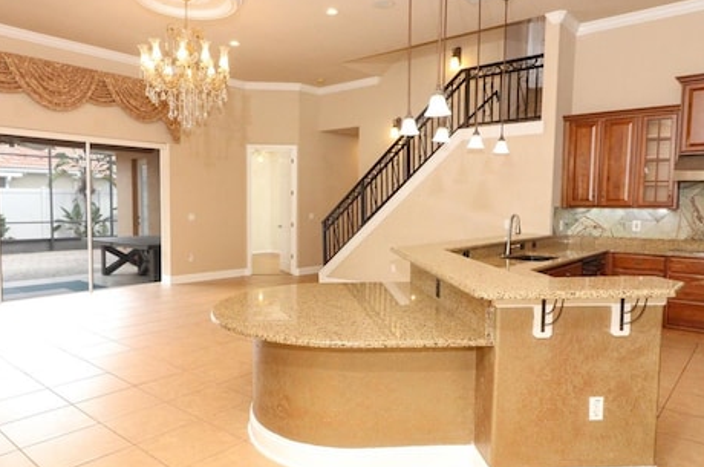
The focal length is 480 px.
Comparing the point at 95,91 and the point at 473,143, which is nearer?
the point at 473,143

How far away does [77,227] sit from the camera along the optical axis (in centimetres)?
705

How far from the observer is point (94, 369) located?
403cm

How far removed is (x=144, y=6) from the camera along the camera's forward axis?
509 centimetres

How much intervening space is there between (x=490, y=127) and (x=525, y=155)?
58 centimetres

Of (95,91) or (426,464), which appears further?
(95,91)

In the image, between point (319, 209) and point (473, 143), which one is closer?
point (473, 143)

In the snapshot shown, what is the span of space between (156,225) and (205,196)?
3.16 feet

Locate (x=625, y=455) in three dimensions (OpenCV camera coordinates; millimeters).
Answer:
(1364, 1111, 2442)

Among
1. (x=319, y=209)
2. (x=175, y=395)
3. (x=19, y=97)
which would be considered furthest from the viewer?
(x=319, y=209)

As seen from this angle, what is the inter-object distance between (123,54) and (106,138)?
4.19 feet

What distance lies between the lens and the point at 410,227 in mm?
6789

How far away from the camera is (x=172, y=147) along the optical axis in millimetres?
7816

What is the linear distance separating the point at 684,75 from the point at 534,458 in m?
4.91

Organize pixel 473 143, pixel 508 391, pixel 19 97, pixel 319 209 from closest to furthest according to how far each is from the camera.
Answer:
pixel 508 391 < pixel 473 143 < pixel 19 97 < pixel 319 209

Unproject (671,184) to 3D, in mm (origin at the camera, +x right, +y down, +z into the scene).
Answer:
(3456, -532, 5299)

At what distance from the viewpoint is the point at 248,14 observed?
18.2ft

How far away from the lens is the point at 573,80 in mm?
6123

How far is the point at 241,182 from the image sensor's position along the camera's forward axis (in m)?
8.81

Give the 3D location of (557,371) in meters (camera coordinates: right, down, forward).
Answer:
(1.00, 0.67, 2.38)

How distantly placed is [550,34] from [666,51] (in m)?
1.28

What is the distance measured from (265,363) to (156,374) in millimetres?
1685

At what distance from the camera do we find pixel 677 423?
10.5ft
